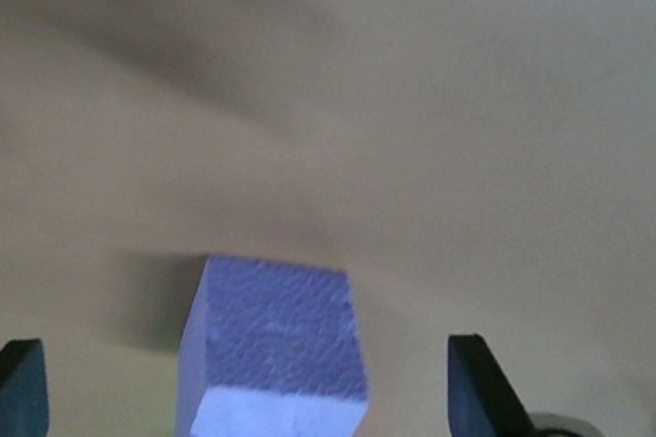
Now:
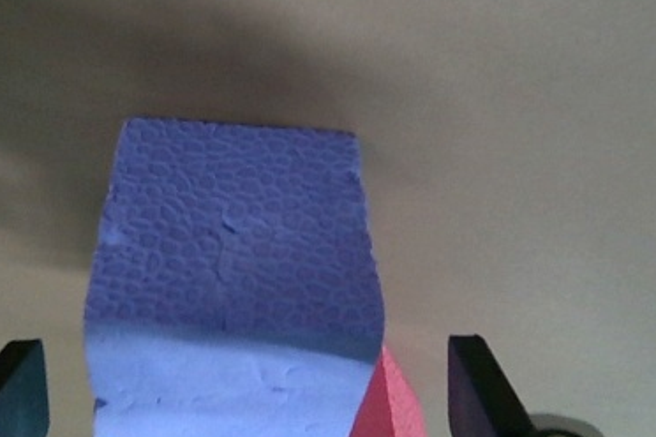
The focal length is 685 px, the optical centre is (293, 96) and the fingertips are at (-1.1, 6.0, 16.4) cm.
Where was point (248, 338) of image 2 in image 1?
[292, 401]
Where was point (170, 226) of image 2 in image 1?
[242, 329]
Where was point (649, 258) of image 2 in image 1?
[525, 365]
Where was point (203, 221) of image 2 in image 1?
[262, 327]
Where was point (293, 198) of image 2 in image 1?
[315, 315]
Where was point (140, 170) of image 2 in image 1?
[222, 292]
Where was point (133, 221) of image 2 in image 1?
[221, 324]
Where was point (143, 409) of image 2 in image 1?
out of view
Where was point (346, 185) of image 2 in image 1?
[344, 309]
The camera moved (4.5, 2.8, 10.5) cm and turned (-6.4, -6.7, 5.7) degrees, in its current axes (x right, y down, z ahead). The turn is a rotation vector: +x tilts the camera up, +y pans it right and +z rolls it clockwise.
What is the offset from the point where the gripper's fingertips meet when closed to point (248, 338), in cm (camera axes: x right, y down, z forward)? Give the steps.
In image 1: (292, 401)
Lens distortion: small
With the camera's turn undone = (292, 401) rotated by (6.4, 6.7, -5.7) degrees = (396, 310)
Shift in x = 396 - 248 = 148 px
Pixels from centre = 396 - 293 = 103 px
Depth = (focal length · move right - pixels from centre · move ahead) / shift = (685 · 4.5 - 103 · 10.5) / 148 = (3082.5 - 1081.5) / 148 = 2001 / 148 = 13.5 cm
Right of the camera = (x - centre x) · depth / focal length = (248 - 293) · 13.5 / 685 = -0.9 cm
Down from the camera = (y - centre y) · depth / focal length = (338 - 96) · 13.5 / 685 = 4.8 cm
Offset = (right, down, depth) - fingertips = (-0.9, 4.8, 13.5) - (-1.1, 6.0, 16.4) = (0.2, -1.2, -2.9) cm
Is that point where the fingertips would close? maybe
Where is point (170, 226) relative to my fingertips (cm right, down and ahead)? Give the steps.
In image 1: (242, 329)
Lens distortion: small
With the camera's turn undone = (242, 329) rotated by (6.4, 6.7, -5.7) degrees = (341, 246)
Shift in x = 341 - 170 = 171 px
Pixels from centre = 341 - 293 = 48 px
Depth = (focal length · move right - pixels from centre · move ahead) / shift = (685 · 4.5 - 48 · 10.5) / 171 = (3082.5 - 504) / 171 = 2578.5 / 171 = 15.1 cm
Right of the camera = (x - centre x) · depth / focal length = (170 - 293) · 15.1 / 685 = -2.7 cm
Down from the camera = (y - centre y) · depth / focal length = (226 - 96) · 15.1 / 685 = 2.9 cm
Offset = (right, down, depth) - fingertips = (-2.7, 2.9, 15.1) - (-1.1, 6.0, 16.4) = (-1.6, -3.1, -1.3) cm
Is that point where the fingertips would close? no
